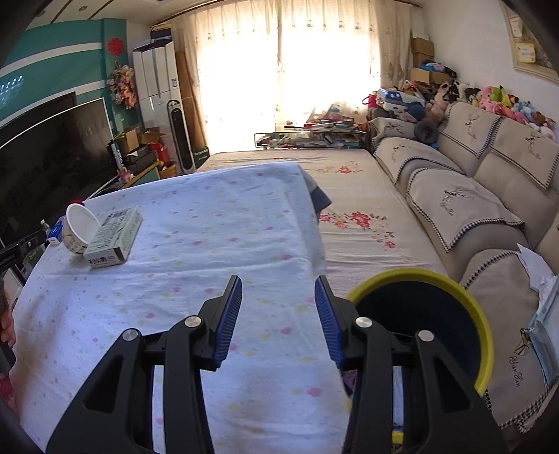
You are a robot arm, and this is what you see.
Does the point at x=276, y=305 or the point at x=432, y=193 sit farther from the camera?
the point at x=432, y=193
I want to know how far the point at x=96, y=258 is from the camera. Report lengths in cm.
roughly 22.9 centimeters
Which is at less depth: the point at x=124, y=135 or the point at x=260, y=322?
the point at x=260, y=322
